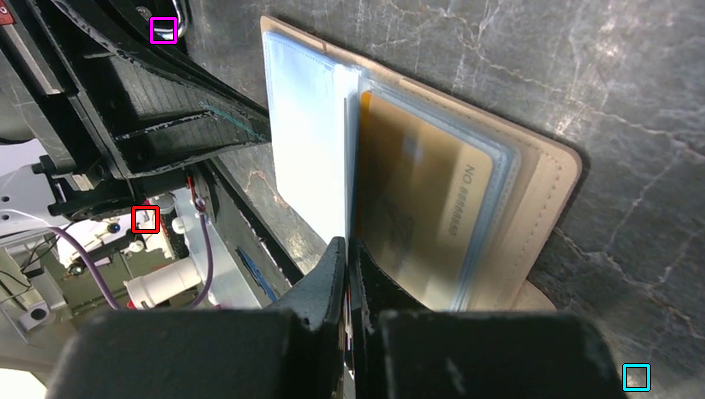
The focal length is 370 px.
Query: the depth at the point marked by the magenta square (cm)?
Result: 29.4
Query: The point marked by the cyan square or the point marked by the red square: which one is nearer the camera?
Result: point marked by the cyan square
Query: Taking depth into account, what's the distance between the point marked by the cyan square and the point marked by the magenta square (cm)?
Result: 35.2
